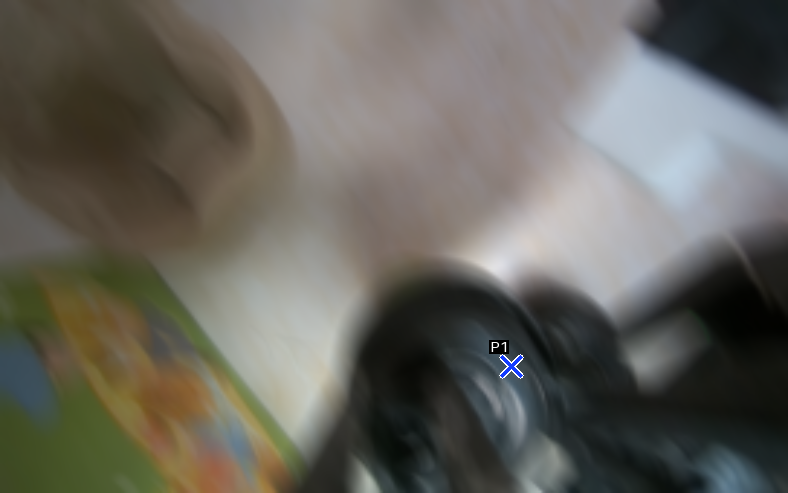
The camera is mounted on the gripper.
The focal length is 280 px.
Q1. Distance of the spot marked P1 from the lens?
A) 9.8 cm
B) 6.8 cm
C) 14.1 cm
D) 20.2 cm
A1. A

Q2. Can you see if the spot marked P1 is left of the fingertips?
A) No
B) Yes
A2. A

